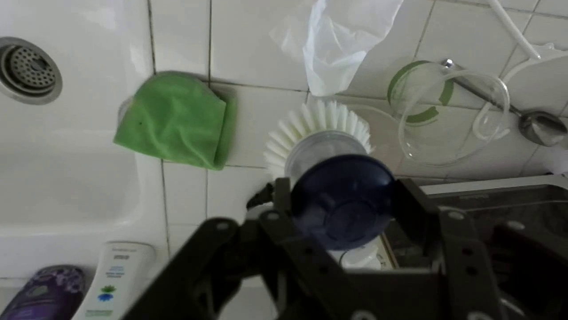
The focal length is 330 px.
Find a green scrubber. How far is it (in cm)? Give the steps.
Location: (176, 127)
Edge pixels: (130, 104), (233, 132)
Size in pixels = sqrt((233 - 130)^2 + (132 - 104)^2) = 107 px
True size ≈ 11.4 cm
Depth = focal length * true size / size in pixels = 330 * 11.4 / 107 = 35.2 cm
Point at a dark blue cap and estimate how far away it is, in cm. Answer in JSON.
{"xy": [342, 191], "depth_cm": 15.1}
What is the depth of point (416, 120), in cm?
35.6
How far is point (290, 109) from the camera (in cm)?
38.3
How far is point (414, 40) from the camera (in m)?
0.349
